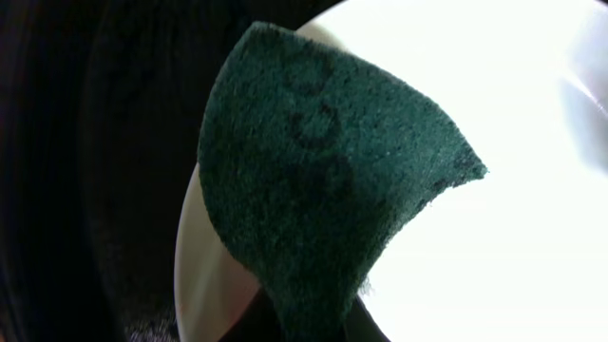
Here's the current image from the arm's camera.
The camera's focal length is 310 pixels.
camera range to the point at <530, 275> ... 12.3 centimetres.
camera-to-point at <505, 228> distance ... 12.2 centimetres.
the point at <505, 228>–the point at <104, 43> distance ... 16.1 centimetres.
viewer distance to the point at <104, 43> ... 9.9 centimetres.
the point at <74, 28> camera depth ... 9.4 centimetres.
